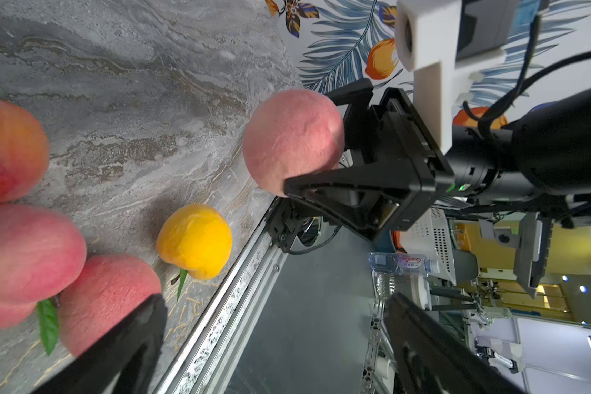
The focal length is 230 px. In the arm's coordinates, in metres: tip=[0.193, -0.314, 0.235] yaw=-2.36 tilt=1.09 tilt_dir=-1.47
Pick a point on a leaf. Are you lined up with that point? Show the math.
Leaf: pixel (47, 315)
Where the gripper would land if it went straight down: (133, 278)
Offset right in the image ≈ -0.046 m
Offset up in the image ≈ -0.021 m
Image right, in the arm's axes = (cos(yaw), sin(yaw)) = (cos(-2.36), sin(-2.36)) = (-0.710, -0.704)
Image up, in the arm's axes = (-sin(yaw), cos(yaw)) = (0.704, -0.710)
Move = offset right × image right + offset up × image up = -0.046 × (-0.710, -0.704) + (-0.021) × (0.704, -0.710) = (0.018, 0.047) m
Goal = tip + move = (0.193, -0.314) + (0.018, 0.047) = (0.211, -0.267) m
Length of the move = √(0.018² + 0.047²) = 0.050 m
Lined up (within 0.02 m)? 0.050 ≥ 0.02, so no
